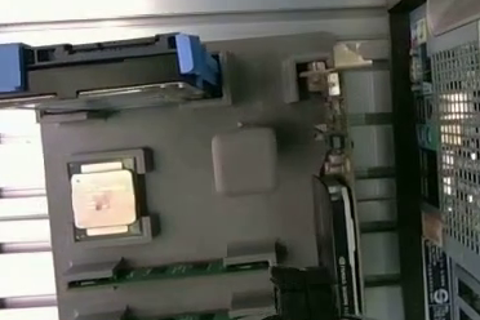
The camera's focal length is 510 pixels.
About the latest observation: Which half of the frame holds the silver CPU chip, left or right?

left

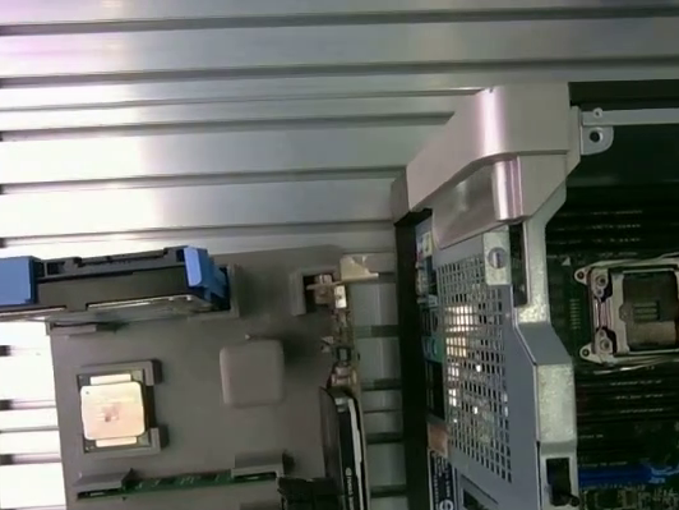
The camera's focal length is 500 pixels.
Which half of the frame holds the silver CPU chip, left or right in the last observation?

left

